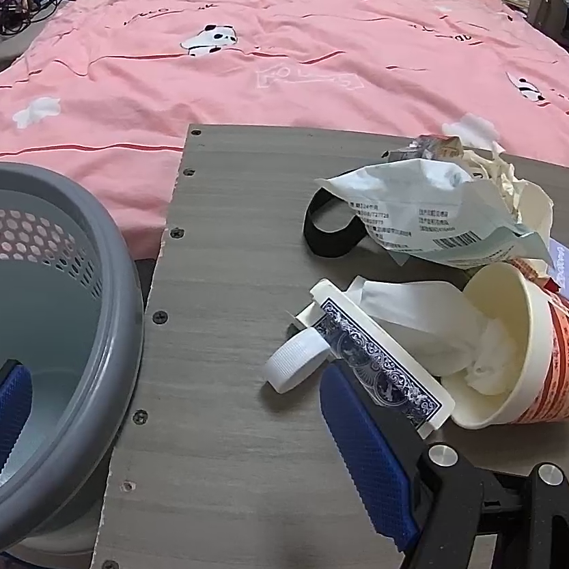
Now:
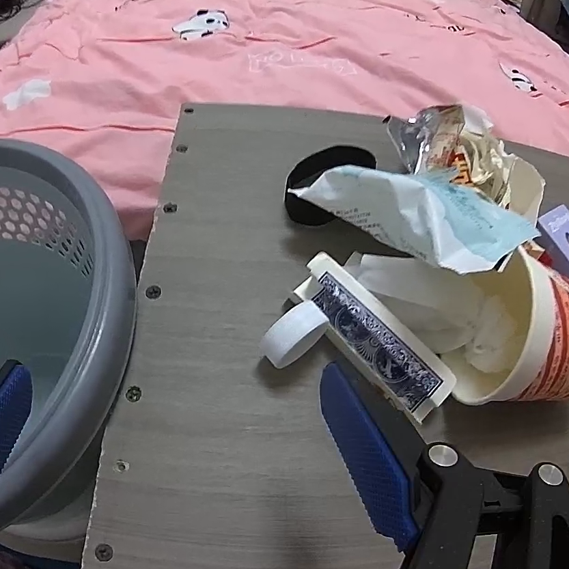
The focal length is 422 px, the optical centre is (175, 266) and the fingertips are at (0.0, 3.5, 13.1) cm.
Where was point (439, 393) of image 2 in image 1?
[438, 417]
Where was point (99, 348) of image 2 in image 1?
[107, 371]
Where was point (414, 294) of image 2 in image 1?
[414, 319]
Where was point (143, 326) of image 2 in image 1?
[149, 350]
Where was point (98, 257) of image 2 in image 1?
[105, 278]
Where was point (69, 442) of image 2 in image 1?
[80, 459]
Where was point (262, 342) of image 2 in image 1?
[265, 367]
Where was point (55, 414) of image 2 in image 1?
[68, 432]
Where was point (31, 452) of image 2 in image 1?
[44, 470]
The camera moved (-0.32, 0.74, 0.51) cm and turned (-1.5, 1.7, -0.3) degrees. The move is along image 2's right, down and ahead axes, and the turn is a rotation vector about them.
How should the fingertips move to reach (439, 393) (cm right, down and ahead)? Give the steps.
In image 1: (438, 417)
Lens distortion: too large to triangulate
Depth by eye ≈ 14.7 cm
Right of the camera ≈ 11.1 cm
Down from the camera ≈ 5.4 cm
Offset = (right, down, depth) - fingertips = (11.1, 5.4, 14.7) - (0.0, 3.5, 13.1) = (11.1, 1.9, 1.6) cm
Is that point where the fingertips would close? no
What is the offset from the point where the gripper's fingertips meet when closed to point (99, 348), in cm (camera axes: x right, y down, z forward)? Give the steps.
In image 1: (107, 371)
Lens distortion: too large to triangulate
Depth by eye ≈ 16.6 cm
Right of the camera = (x - centre x) * depth / focal length = (99 - 175) * 16.6 / 422 = -3.0 cm
Down from the camera = (y - centre y) * depth / focal length = (348 - 266) * 16.6 / 422 = 3.2 cm
Offset = (right, down, depth) - fingertips = (-3.0, 3.2, 16.6) - (0.0, 3.5, 13.1) = (-3.0, -0.3, 3.5) cm
Is that point where the fingertips would close? no
